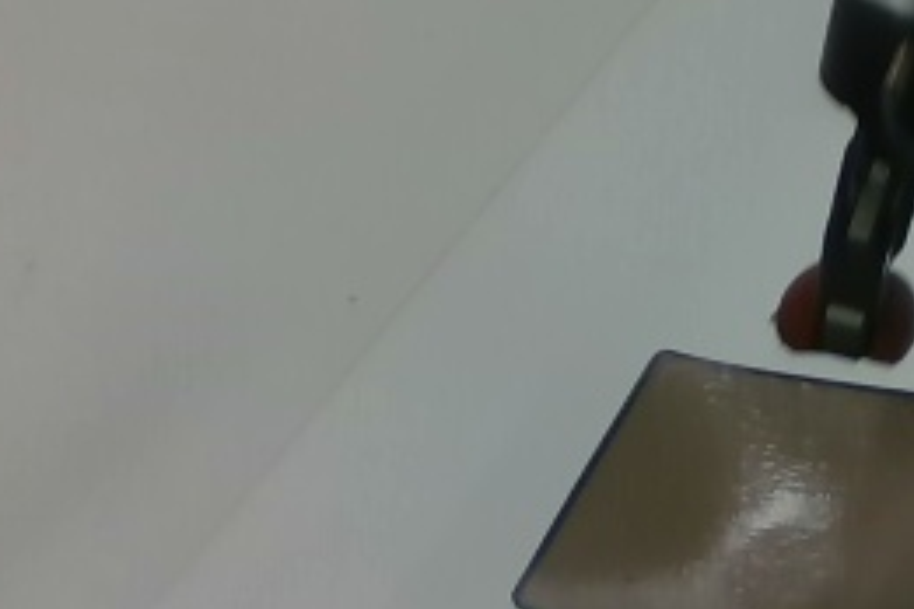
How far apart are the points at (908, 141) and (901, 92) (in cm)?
2.5
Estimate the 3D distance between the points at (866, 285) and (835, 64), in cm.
9.3
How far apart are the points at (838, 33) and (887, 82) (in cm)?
3.0
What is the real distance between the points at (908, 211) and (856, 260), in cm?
3.8
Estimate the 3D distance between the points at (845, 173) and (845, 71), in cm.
5.3
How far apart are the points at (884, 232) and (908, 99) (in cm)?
5.4
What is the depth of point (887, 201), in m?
0.883
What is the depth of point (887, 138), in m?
0.862
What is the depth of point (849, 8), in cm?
84.9
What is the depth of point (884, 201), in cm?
88.3
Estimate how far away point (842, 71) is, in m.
0.862
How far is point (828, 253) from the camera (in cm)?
87.8
